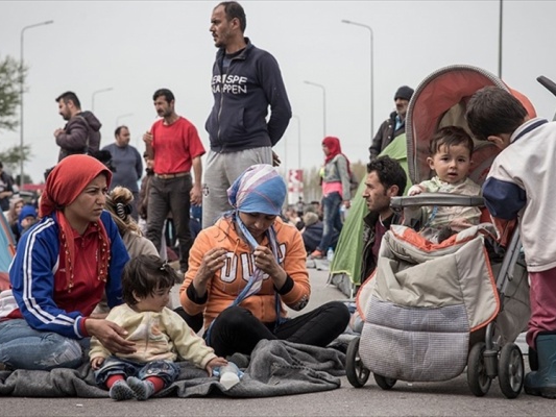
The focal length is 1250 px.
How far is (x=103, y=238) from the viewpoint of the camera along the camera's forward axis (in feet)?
21.2

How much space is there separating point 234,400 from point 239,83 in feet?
13.5

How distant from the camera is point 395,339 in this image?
5.72 meters

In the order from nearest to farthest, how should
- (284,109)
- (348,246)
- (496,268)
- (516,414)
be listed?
(516,414) → (496,268) → (284,109) → (348,246)

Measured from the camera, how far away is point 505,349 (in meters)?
5.46

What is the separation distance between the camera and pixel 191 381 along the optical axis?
19.1 ft

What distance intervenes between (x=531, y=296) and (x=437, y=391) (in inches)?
24.4

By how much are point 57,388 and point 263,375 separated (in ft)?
3.19

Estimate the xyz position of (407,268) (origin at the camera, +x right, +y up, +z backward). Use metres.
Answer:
(0.61, -0.28, -5.89)

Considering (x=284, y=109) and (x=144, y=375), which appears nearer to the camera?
(x=144, y=375)

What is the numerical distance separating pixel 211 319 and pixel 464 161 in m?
1.60

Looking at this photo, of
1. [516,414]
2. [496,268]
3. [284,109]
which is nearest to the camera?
[516,414]

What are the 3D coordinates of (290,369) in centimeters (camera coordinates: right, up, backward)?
(6, -78, -605)

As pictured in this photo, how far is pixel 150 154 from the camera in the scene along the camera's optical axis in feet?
45.2

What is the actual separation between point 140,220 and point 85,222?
1262cm

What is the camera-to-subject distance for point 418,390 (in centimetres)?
591

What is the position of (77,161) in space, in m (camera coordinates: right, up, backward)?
(-1.02, 0.24, -6.34)

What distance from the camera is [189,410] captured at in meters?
5.32

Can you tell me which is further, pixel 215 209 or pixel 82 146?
pixel 82 146

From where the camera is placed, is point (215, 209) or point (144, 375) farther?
point (215, 209)

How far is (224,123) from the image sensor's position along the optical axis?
369 inches

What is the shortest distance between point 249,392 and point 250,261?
3.79ft

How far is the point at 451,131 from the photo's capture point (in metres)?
6.75
